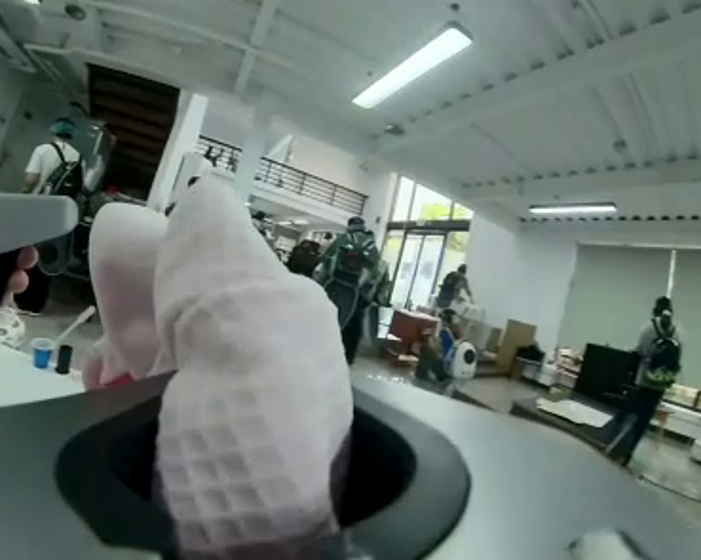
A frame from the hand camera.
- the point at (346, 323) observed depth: 9.9 ft
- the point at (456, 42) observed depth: 4.3 ft
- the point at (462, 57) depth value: 5.7 ft
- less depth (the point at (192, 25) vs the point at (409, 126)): the point at (192, 25)
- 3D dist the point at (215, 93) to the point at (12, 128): 10.6 ft
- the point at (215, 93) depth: 7.7 ft
